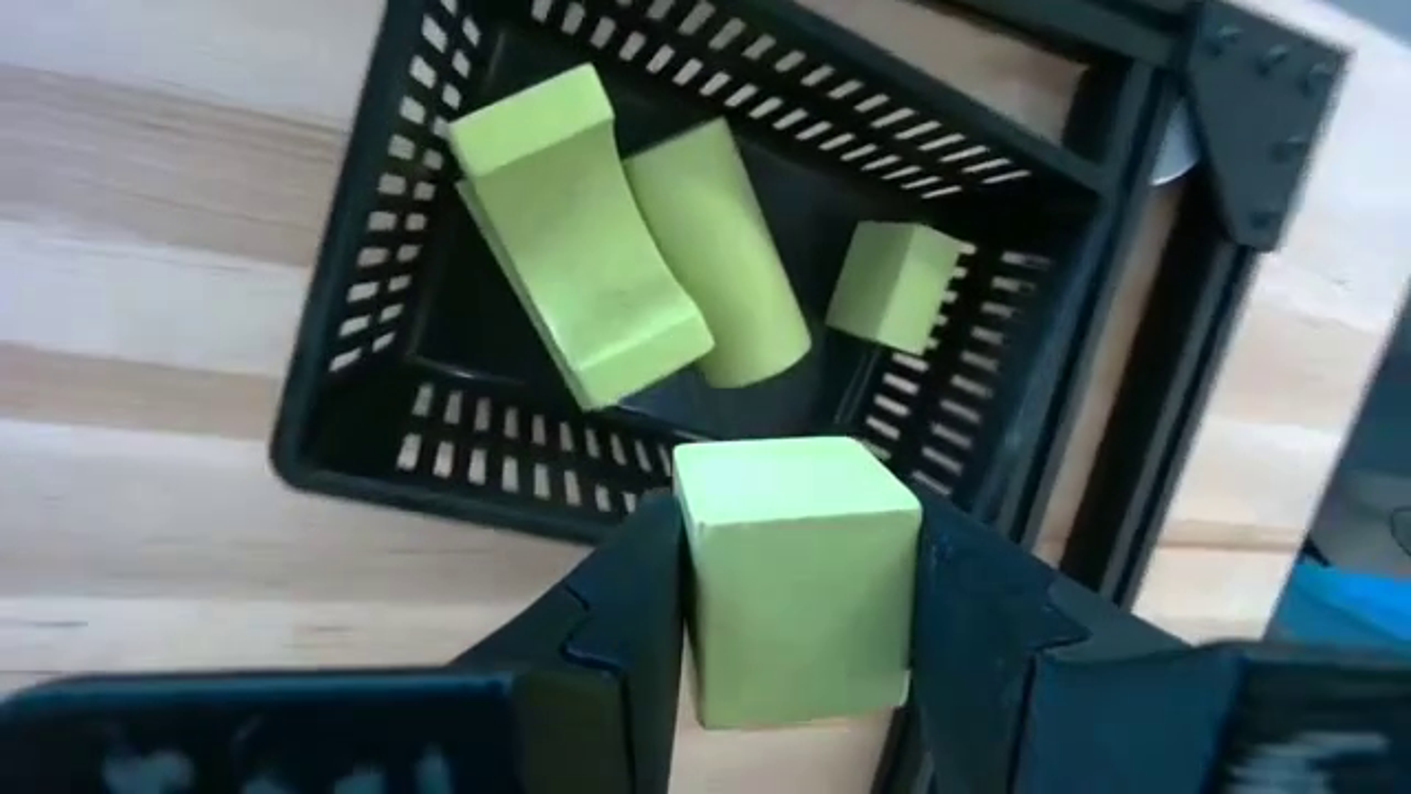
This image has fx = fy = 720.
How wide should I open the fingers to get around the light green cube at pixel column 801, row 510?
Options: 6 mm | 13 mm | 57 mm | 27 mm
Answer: 27 mm
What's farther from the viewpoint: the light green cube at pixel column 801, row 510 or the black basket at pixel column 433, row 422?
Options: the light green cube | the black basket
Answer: the black basket
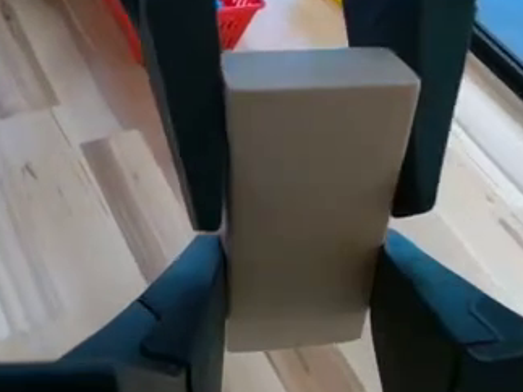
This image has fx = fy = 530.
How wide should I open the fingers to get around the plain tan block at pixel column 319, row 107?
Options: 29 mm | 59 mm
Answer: 29 mm
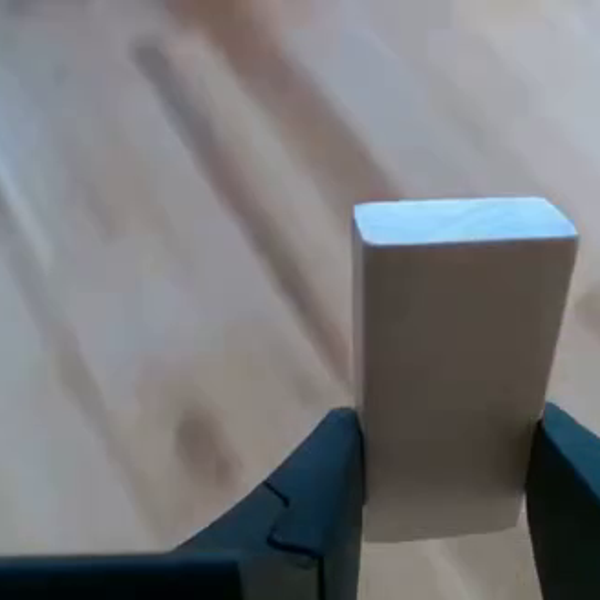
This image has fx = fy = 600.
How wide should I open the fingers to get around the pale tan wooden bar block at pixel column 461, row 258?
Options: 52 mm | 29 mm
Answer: 29 mm
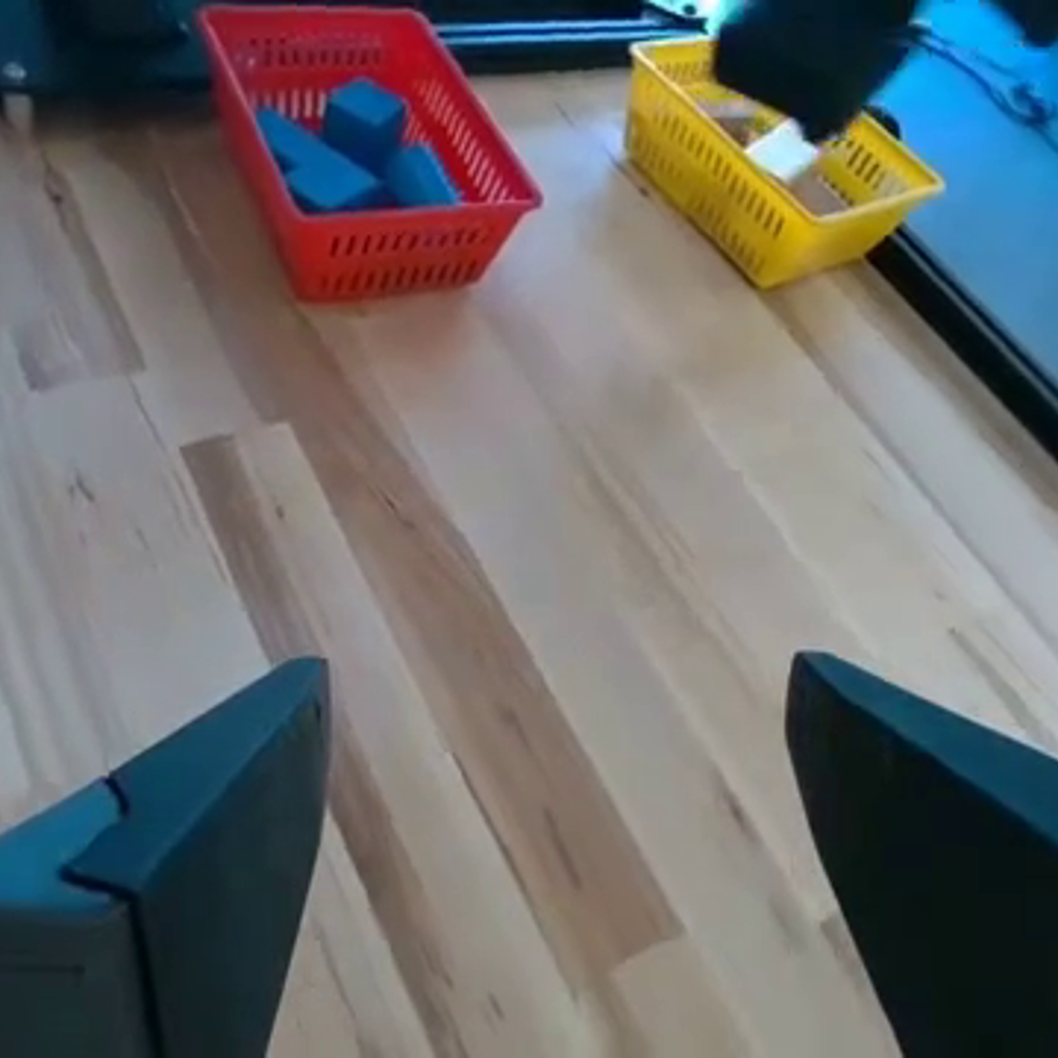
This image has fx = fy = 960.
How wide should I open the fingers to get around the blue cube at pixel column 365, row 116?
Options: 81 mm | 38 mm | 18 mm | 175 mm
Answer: 38 mm
